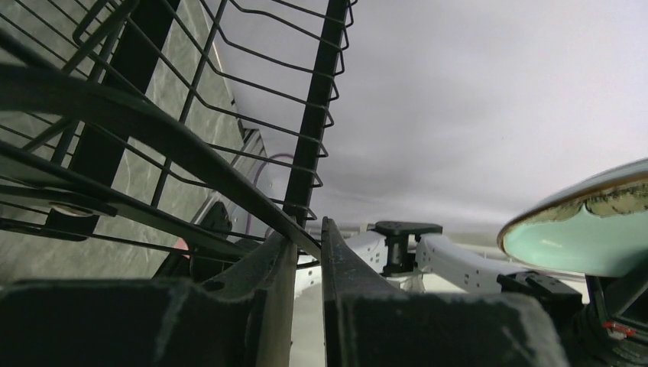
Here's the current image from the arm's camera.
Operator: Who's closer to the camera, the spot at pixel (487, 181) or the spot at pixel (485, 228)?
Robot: the spot at pixel (487, 181)
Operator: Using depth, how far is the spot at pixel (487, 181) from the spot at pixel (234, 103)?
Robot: approx. 0.530 m
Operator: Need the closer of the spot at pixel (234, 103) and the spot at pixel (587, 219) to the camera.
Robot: the spot at pixel (587, 219)
